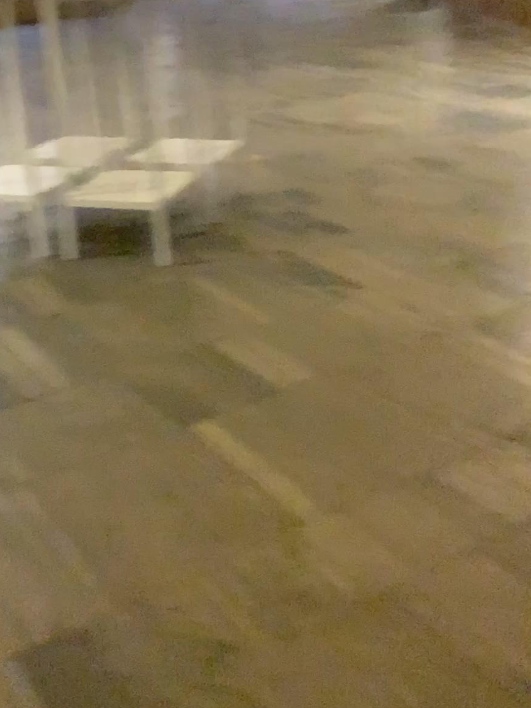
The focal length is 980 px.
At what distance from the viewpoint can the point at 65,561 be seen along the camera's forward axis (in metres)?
2.37

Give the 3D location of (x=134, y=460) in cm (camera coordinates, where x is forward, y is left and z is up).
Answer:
(278, 37, -30)

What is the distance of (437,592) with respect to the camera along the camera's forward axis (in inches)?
87.8

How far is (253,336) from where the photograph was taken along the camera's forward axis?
11.4 ft

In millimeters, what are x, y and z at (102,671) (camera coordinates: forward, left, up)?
(2041, 337, -653)

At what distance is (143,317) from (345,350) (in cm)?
81

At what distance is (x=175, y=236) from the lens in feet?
14.7

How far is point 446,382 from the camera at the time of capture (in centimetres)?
311

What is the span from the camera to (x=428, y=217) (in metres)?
4.49

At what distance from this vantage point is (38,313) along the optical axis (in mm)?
3738

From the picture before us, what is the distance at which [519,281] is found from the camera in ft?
12.5

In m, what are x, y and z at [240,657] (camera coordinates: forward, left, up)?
(2.07, 0.05, -0.63)

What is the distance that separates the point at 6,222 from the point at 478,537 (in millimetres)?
3173

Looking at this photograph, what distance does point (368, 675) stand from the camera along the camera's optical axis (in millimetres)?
2014

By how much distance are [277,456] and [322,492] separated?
8.7 inches
